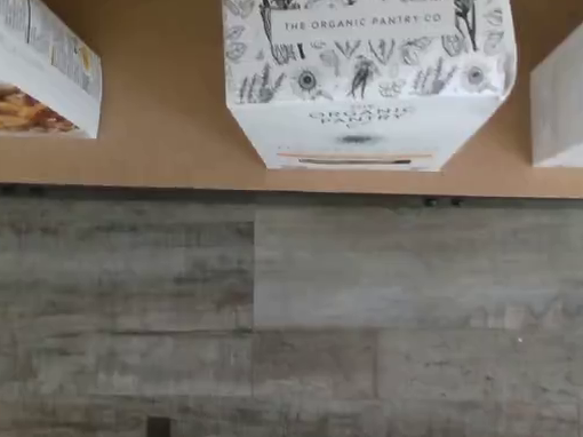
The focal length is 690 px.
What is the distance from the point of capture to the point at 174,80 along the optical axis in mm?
484

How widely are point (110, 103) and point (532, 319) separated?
1.146 feet

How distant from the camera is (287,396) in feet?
1.740

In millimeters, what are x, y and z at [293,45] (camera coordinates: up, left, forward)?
(73, -1, 292)

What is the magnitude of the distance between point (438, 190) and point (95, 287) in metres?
0.277

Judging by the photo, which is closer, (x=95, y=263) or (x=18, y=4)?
(x=18, y=4)

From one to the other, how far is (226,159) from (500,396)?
0.889ft

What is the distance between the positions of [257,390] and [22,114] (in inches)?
10.34

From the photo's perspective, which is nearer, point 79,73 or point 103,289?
point 79,73

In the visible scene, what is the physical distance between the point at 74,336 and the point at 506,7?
0.409 metres

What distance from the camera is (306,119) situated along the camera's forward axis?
1.039 feet

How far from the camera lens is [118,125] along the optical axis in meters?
0.484

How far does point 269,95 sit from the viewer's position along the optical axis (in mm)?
294

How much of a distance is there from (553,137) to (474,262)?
143 mm

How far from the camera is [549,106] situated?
1.390 feet

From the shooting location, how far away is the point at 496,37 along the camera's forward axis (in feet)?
0.927

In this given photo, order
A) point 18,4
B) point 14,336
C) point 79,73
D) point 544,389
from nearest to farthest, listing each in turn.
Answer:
1. point 18,4
2. point 79,73
3. point 544,389
4. point 14,336

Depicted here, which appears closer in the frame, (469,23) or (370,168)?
(469,23)

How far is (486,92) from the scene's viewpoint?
289mm

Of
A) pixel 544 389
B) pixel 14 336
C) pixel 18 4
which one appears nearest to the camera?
pixel 18 4

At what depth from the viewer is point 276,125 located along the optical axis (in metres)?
0.332

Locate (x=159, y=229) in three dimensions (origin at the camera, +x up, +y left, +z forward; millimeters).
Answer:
(-9, 105, 551)

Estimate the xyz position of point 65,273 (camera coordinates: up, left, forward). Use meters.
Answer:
(-0.044, 0.178, 0.552)
